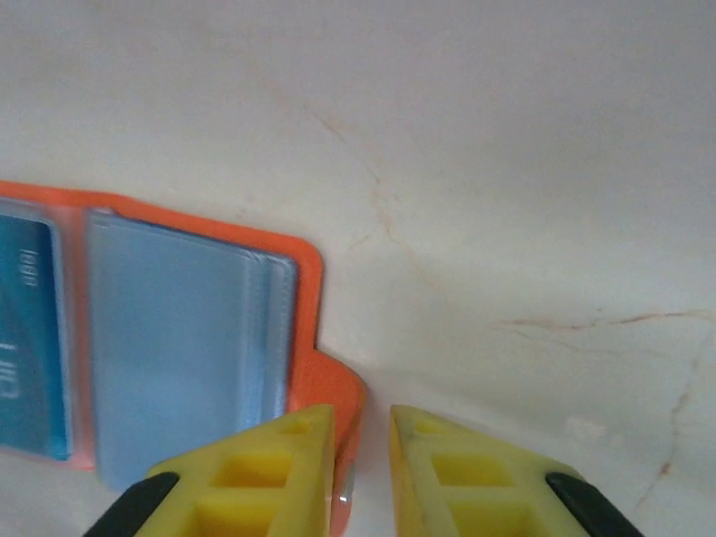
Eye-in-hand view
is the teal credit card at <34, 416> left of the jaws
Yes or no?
yes

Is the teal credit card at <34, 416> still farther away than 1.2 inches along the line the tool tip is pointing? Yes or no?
yes

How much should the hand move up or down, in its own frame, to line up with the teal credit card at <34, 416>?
1.6 inches down

